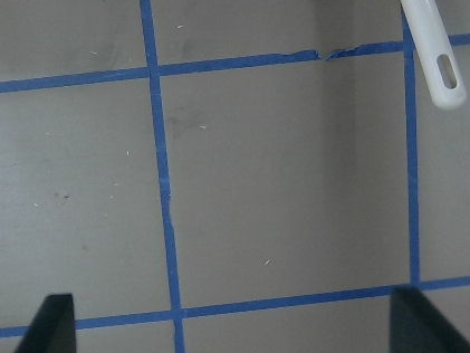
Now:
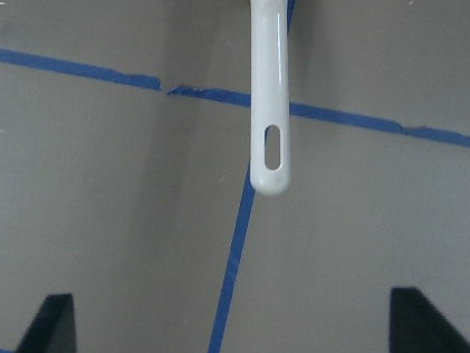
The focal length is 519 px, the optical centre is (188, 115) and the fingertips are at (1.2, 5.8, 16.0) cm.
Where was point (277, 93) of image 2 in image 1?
[436, 29]
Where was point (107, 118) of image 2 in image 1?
[283, 94]
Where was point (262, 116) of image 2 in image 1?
[431, 49]
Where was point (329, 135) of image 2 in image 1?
[465, 55]
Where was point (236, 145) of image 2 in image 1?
[391, 85]
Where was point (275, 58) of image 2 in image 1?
[424, 2]
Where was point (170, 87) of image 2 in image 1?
[327, 54]
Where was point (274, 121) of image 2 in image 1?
[442, 51]
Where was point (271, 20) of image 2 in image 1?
out of view
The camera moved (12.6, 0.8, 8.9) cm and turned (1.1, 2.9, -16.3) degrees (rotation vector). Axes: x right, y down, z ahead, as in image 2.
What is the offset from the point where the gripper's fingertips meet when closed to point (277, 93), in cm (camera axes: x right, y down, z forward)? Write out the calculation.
Same point in image 1: (436, 29)
Lens distortion: small
With the camera's turn undone = (436, 29) rotated by (-1.1, -2.9, 16.3) degrees = (417, 108)
Disparity in x = 417 - 277 = 140 px
Pixels from centre = 417 - 188 = 229 px
Depth = (focal length * move right - pixels from centre * move ahead) / disparity = (519 * 12.6 - 229 * 8.9) / 140 = (6539.4 - 2038.1) / 140 = 4501.3 / 140 = 32.2 cm
Right of the camera = (x - centre x) * depth / focal length = (277 - 188) * 32.2 / 519 = 5.5 cm
Down from the camera = (y - centre y) * depth / focal length = (93 - 115) * 32.2 / 519 = -1.4 cm
From the fingertips = (right, down, depth) - fingertips = (5.5, -1.4, 32.2) - (1.2, 5.8, 16.0) = (4.3, -7.2, 16.2) cm
Would closing now pinch that exact spot? no
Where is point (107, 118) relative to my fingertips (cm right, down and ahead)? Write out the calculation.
Same point in image 1: (283, 94)
Lens distortion: small
With the camera's turn undone = (283, 94) rotated by (-1.1, -2.9, 16.3) degrees = (257, 128)
Disparity in x = 257 - 107 = 150 px
Pixels from centre = 257 - 188 = 69 px
Depth = (focal length * move right - pixels from centre * move ahead) / disparity = (519 * 12.6 - 69 * 8.9) / 150 = (6539.4 - 614.1) / 150 = 5925.3 / 150 = 39.5 cm
Right of the camera = (x - centre x) * depth / focal length = (107 - 188) * 39.5 / 519 = -6.2 cm
Down from the camera = (y - centre y) * depth / focal length = (118 - 115) * 39.5 / 519 = 0.2 cm
From the fingertips = (right, down, depth) - fingertips = (-6.2, 0.2, 39.5) - (1.2, 5.8, 16.0) = (-7.4, -5.6, 23.5) cm
Would closing now pinch that exact spot? no
